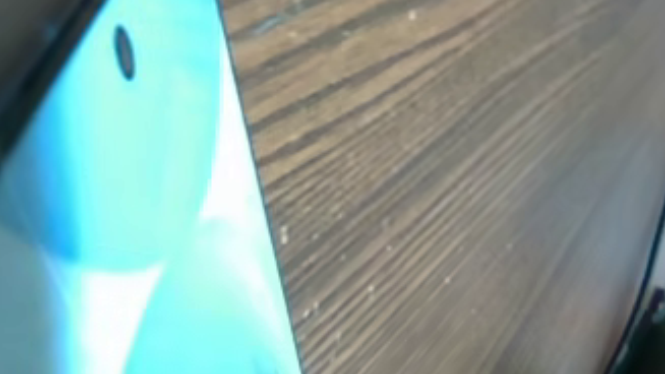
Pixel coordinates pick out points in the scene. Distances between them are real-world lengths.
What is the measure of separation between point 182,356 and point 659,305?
0.54 m

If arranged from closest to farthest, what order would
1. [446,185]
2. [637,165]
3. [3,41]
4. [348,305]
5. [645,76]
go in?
[3,41], [348,305], [446,185], [645,76], [637,165]

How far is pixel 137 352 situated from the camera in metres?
0.06

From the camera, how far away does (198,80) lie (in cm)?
7.0

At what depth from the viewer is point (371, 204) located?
0.434 feet

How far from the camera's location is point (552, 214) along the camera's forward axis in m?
0.25

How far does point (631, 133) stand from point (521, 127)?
144 millimetres

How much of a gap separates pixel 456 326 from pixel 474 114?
6.3cm

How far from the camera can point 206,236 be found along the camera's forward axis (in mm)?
73

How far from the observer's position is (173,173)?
66mm

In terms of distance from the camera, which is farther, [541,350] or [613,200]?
[613,200]

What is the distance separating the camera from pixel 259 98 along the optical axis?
0.316 feet

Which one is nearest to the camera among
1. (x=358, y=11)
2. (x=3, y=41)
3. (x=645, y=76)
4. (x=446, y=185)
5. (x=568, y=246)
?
(x=3, y=41)

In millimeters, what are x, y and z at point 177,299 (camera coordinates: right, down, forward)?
(-16, 12, 67)

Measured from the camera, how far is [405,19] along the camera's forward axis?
12.6 centimetres

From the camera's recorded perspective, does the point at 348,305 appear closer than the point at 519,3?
Yes

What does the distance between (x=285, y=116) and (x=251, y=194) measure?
23 mm

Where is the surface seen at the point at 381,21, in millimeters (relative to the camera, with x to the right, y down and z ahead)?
(8, -29, 120)

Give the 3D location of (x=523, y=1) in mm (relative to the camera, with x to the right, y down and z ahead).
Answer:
(45, -45, 173)

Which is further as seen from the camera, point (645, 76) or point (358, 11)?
point (645, 76)

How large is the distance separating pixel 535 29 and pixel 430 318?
0.08 m

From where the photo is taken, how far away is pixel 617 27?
0.821ft

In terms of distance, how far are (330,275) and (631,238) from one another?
308mm
